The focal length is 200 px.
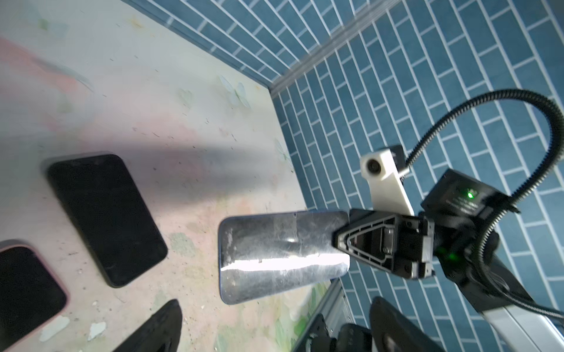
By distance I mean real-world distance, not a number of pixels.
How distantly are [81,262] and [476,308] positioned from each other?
1.484 ft

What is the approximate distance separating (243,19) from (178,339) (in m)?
0.631

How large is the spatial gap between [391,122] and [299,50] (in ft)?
1.237

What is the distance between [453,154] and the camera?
53.7 cm

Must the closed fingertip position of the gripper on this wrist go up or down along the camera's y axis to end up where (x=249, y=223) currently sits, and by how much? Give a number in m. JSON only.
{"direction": "up", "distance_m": 0.027}

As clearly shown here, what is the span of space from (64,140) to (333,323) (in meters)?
0.725

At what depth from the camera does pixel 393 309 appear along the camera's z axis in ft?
0.261

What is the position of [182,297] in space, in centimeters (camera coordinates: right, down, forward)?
(-13.5, 14.5, 29.1)

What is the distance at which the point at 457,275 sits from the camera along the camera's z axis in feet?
0.792

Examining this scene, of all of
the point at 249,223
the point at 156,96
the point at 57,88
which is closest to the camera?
the point at 249,223

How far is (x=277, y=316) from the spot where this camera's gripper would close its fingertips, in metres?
0.397

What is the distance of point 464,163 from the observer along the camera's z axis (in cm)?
52.7

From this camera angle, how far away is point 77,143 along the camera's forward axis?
0.247m

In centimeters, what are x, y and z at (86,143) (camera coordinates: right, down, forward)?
(-24.2, -6.0, 25.4)

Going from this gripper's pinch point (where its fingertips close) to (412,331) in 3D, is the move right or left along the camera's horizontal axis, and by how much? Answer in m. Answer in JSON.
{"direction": "right", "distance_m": 0.049}

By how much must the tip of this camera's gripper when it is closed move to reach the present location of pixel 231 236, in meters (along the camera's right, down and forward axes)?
(-0.033, -0.018, 0.062)

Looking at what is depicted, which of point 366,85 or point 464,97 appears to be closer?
point 464,97

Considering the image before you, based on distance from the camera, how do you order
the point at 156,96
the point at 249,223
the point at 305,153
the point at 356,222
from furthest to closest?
the point at 305,153
the point at 156,96
the point at 356,222
the point at 249,223

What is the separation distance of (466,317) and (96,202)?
0.889m

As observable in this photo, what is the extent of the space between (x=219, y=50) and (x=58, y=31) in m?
0.372

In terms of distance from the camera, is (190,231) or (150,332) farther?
(190,231)

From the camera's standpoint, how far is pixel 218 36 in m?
0.526

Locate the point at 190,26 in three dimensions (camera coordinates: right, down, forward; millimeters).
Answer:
(-203, -375, 478)

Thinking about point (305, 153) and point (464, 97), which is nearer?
point (464, 97)

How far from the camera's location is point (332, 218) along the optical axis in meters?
0.202

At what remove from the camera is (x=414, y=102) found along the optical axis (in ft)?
1.887

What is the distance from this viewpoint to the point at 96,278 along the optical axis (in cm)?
22.4
